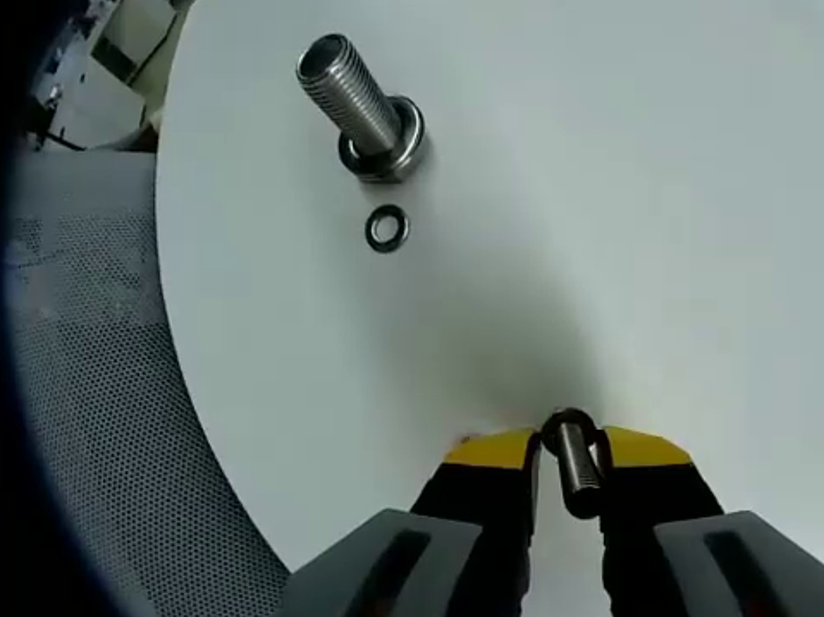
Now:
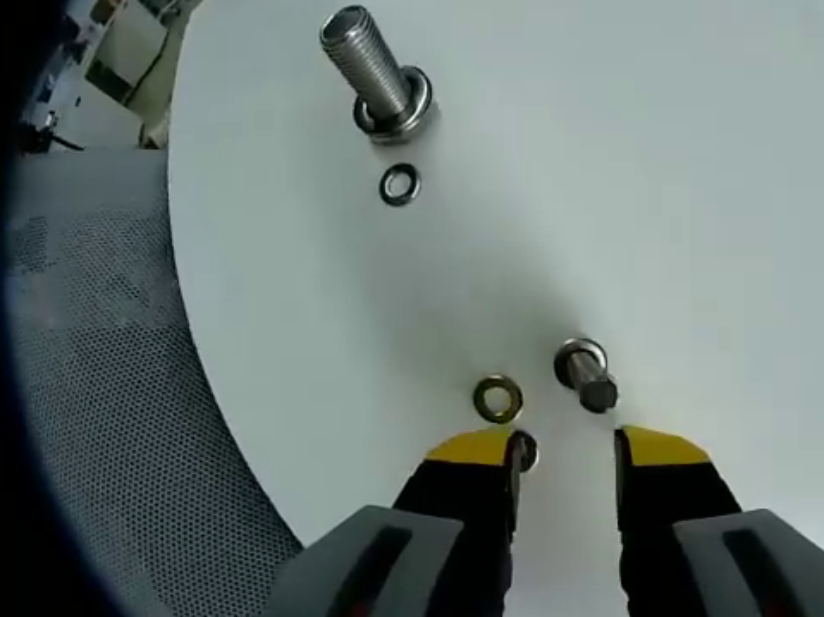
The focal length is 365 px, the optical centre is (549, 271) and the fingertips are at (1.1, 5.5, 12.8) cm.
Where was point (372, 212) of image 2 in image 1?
[359, 255]
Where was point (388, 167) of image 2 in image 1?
[375, 208]
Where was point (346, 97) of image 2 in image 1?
[332, 130]
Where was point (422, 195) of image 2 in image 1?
[411, 238]
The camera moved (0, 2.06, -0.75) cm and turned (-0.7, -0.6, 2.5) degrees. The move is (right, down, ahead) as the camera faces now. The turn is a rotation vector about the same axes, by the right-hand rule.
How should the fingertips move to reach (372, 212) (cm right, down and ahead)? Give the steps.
Match in image 1: (359, 255)
Lens distortion: too large to triangulate
Estimated depth ≈ 14.4 cm
Right of the camera ≈ -7.7 cm
Down from the camera ≈ -2.6 cm
Offset = (right, down, depth) - fingertips = (-7.7, -2.6, 14.4) - (1.1, 5.5, 12.8) = (-8.8, -8.1, 1.6) cm
Between the fingers? no
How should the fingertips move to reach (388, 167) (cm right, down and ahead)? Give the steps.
Match in image 1: (375, 208)
Lens distortion: too large to triangulate
Estimated depth ≈ 14.7 cm
Right of the camera ≈ -7.2 cm
Down from the camera ≈ -4.7 cm
Offset = (right, down, depth) - fingertips = (-7.2, -4.7, 14.7) - (1.1, 5.5, 12.8) = (-8.3, -10.2, 1.9) cm
Between the fingers? no
